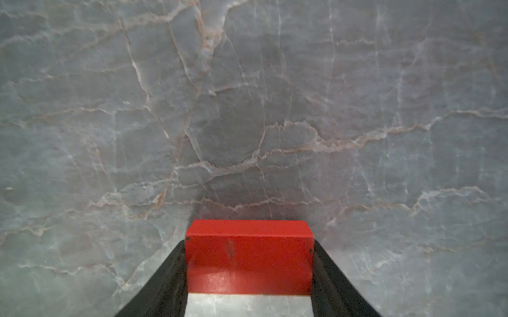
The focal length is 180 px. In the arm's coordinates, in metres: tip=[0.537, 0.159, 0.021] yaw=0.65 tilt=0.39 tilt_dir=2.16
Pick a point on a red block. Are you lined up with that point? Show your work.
Red block: at (246, 256)
Spot straight below the gripper: (251, 254)
Offset right in the image ≈ -0.003 m
Offset up in the image ≈ 0.007 m
Image right, in the arm's axes = (cos(yaw), sin(yaw)) = (cos(0.65), sin(0.65)) = (0.796, 0.605)
Image up, in the arm's axes = (-sin(yaw), cos(yaw)) = (-0.605, 0.796)
Move = offset right × image right + offset up × image up = -0.003 × (0.796, 0.605) + 0.007 × (-0.605, 0.796) = (-0.007, 0.004) m
New position = tip + move = (0.537, 0.159) + (-0.007, 0.004) = (0.530, 0.163) m
Length of the move = √((-0.007)² + 0.004²) = 0.008 m
Lined up (within 0.02 m)? 0.008 < 0.02, so yes
